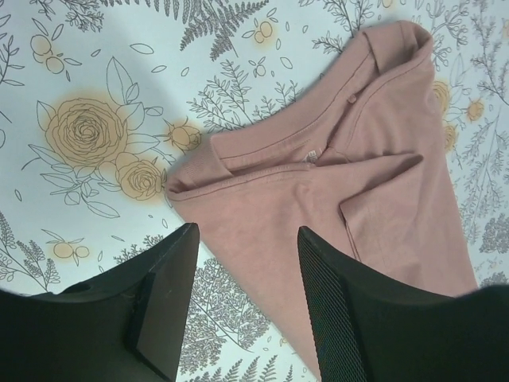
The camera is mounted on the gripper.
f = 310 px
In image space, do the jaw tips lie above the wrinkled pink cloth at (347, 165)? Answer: No
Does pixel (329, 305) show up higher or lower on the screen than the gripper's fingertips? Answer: Lower
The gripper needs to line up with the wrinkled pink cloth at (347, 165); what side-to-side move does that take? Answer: 0.075m to the right
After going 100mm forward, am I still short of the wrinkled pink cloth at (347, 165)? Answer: No
